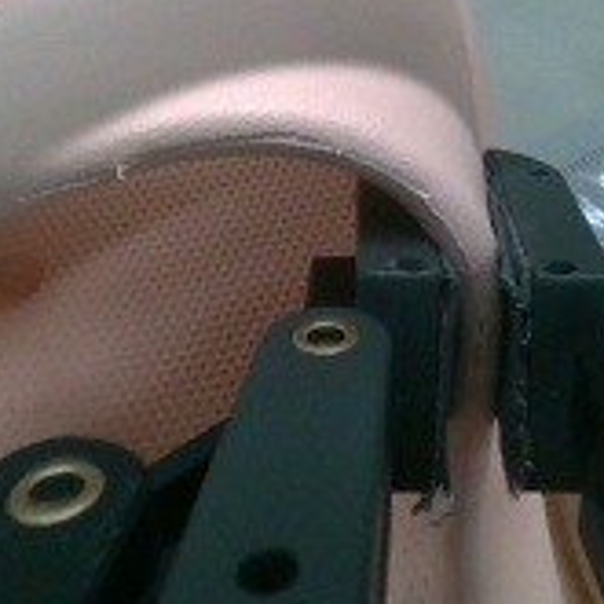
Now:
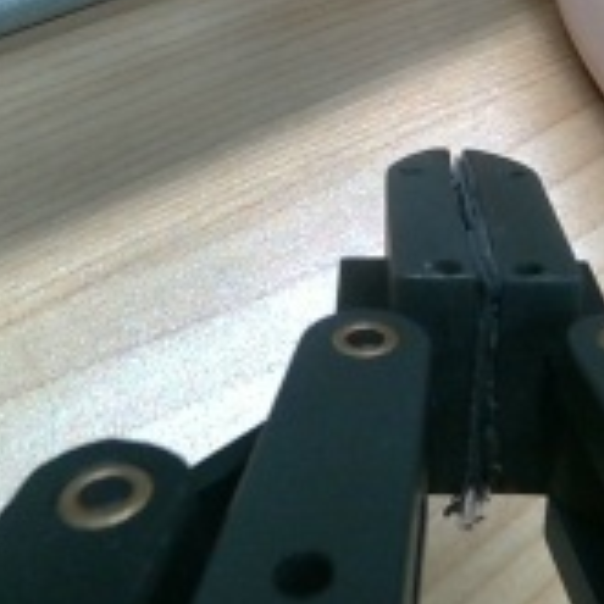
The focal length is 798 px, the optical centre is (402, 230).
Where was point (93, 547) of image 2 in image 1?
on the gripper
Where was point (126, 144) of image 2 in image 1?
out of view
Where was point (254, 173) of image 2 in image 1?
out of view
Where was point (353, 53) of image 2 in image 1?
hidden
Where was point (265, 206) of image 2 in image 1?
out of view
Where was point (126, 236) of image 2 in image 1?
out of view
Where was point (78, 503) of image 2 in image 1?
on the gripper
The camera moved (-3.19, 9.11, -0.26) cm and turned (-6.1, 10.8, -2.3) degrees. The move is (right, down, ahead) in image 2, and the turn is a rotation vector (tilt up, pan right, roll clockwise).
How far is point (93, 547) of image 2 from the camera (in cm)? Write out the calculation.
Same point in image 1: it moves with the camera, so can't triangulate
Depth by eye ≈ 5.3 cm
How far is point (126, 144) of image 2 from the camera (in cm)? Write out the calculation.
Same point in image 1: out of view, so can't triangulate
Depth by eye ≈ 14.7 cm
